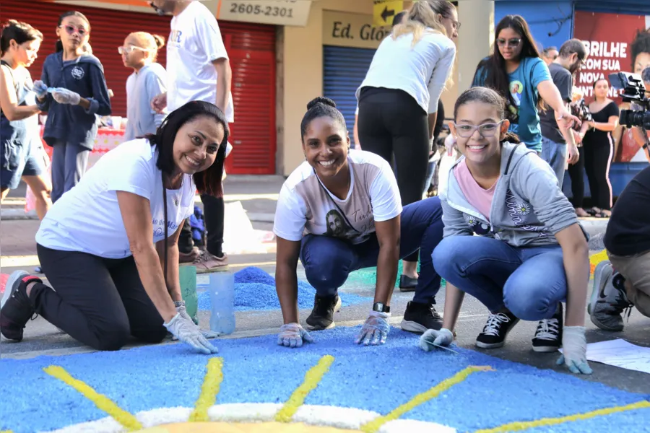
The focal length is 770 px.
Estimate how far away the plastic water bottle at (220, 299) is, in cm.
323.2
